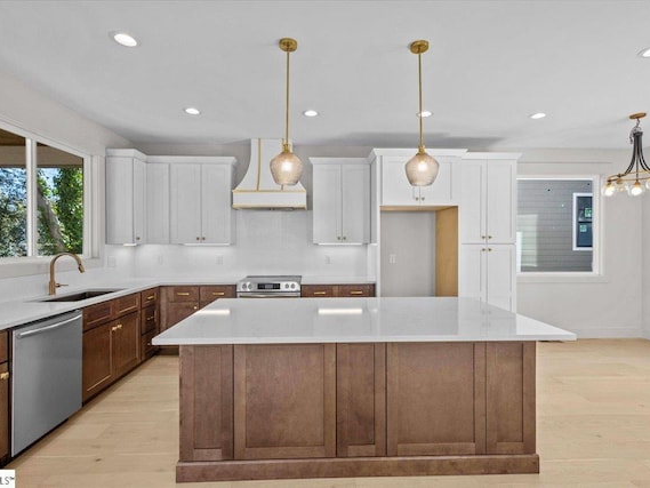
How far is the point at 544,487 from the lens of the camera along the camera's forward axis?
207 cm

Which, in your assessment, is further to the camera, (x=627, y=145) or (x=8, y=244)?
(x=627, y=145)

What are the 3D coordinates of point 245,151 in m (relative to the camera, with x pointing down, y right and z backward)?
(-1.19, -1.03, -5.08)

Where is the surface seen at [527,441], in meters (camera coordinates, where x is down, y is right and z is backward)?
(1.08, 1.11, -2.16)

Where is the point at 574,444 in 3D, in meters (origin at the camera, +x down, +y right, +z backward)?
(1.28, 1.60, -2.53)

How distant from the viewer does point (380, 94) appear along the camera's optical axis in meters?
3.33

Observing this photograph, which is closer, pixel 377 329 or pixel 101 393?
pixel 377 329

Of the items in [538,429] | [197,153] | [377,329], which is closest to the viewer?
[377,329]

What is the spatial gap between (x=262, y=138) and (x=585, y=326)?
4.90 metres

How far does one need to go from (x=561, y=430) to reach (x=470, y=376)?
3.85 ft

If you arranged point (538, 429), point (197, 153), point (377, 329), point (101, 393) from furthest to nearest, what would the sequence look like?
point (197, 153) → point (101, 393) → point (538, 429) → point (377, 329)

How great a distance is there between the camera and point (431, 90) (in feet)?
10.7

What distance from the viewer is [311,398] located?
211cm

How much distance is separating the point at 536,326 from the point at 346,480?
1309 mm

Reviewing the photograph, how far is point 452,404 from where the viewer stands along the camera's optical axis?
2.13m

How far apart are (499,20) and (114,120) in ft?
12.1

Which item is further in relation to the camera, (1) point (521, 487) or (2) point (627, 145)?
(2) point (627, 145)

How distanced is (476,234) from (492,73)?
209 centimetres

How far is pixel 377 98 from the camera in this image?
11.3 feet

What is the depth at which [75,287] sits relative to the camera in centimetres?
373

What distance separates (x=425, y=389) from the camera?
2.13m

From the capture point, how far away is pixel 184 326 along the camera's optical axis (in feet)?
6.85

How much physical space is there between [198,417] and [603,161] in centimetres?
580
